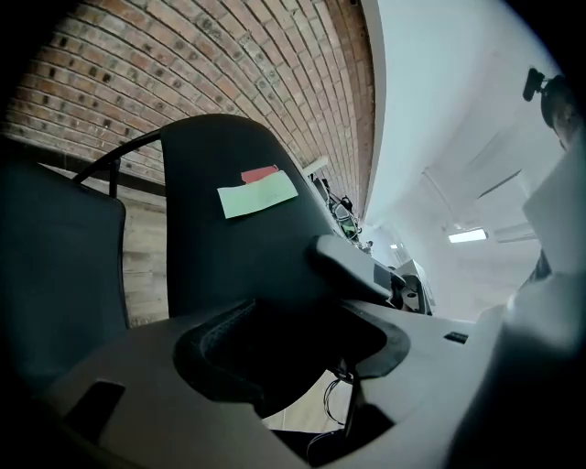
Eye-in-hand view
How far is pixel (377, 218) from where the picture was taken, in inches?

140.1

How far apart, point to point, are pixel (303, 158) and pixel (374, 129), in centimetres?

61.1

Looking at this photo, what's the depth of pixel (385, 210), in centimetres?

326.9

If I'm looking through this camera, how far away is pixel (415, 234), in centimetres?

286.3

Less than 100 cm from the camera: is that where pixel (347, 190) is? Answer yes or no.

No.

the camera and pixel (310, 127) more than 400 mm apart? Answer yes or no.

Yes.

